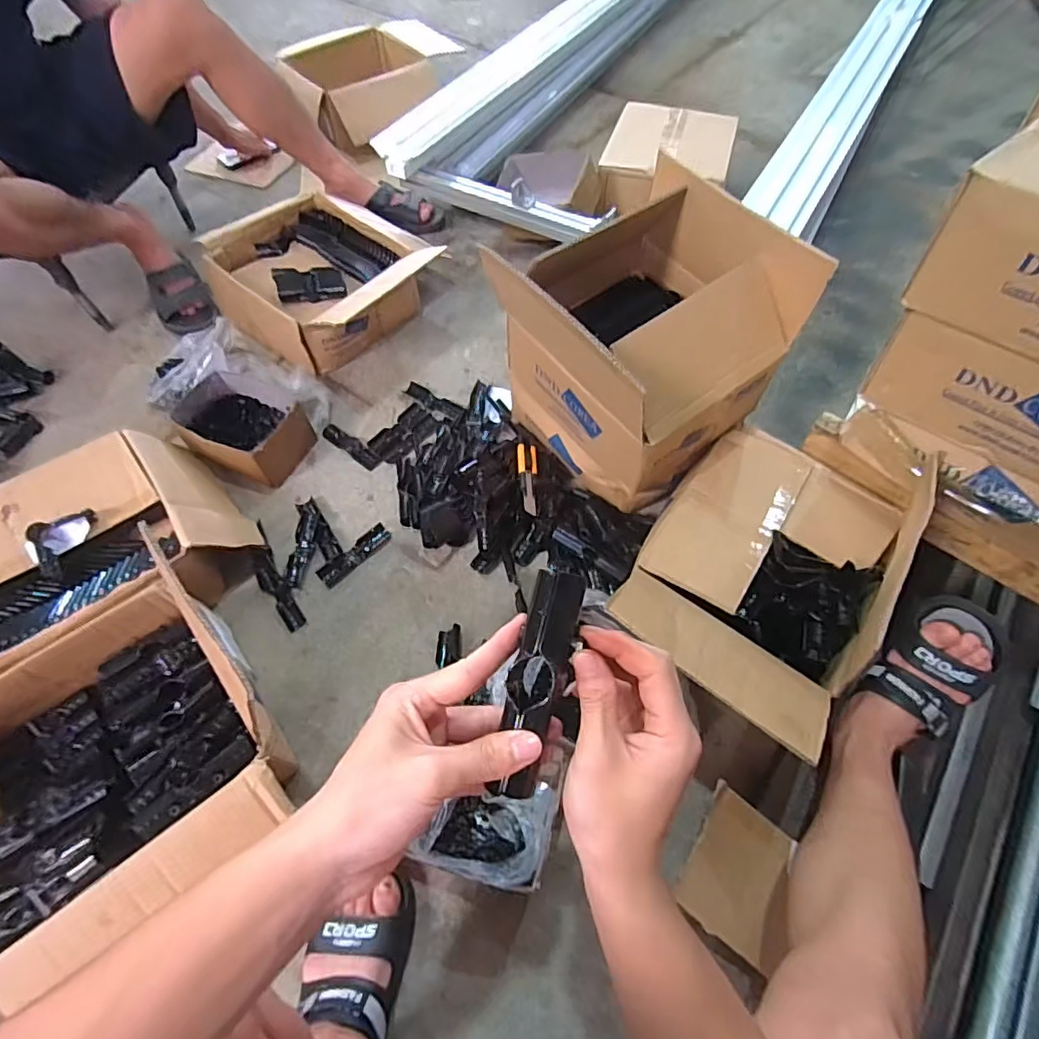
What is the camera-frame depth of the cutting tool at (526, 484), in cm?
93.2
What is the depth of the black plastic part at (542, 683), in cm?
33.2
